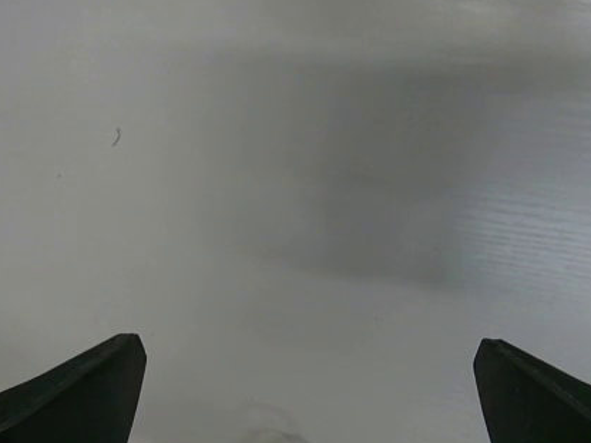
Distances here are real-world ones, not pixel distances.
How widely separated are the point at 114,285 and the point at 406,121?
0.662ft

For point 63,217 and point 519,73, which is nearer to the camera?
point 519,73

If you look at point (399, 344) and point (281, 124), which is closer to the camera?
point (281, 124)

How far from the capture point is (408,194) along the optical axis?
0.251 metres

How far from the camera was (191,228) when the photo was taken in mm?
301

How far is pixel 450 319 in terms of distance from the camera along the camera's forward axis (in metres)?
0.266

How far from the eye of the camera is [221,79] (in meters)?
0.262

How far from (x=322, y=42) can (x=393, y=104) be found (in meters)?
0.039

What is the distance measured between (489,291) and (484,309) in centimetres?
1.0

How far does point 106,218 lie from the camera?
0.320m

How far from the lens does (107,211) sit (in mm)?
318

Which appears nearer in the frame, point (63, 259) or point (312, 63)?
point (312, 63)

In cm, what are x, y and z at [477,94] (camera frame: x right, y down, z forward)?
(7.2, -5.0, 22.4)

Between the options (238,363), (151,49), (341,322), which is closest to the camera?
(151,49)

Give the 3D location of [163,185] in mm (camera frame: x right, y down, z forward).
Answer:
(-69, -18, 297)

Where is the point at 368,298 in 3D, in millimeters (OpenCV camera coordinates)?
(37, 39, 279)

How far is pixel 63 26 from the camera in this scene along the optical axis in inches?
11.08

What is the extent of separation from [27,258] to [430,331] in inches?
9.94

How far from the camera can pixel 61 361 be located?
38.7 cm

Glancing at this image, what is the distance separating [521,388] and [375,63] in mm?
157

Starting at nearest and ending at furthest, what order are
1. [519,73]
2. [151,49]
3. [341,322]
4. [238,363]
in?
1. [519,73]
2. [151,49]
3. [341,322]
4. [238,363]

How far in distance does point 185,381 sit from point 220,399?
0.025m

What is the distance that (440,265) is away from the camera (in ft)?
0.846
